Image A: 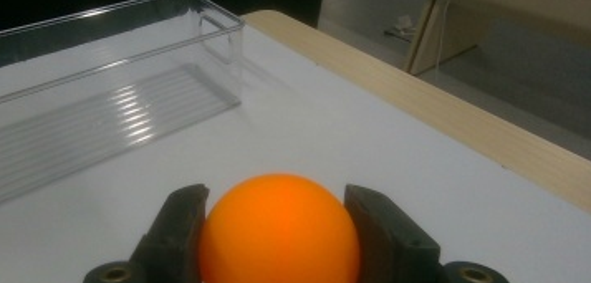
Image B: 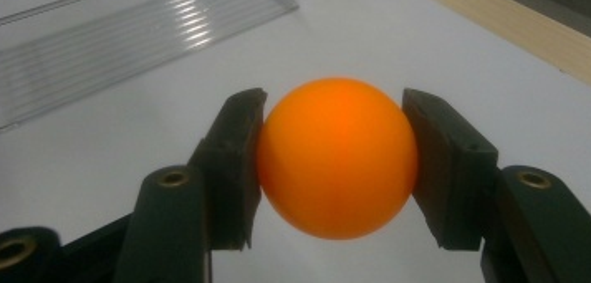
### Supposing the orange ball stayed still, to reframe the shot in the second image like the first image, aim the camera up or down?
up

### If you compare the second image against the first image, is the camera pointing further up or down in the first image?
up

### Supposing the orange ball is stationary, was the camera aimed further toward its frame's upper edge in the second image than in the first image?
no

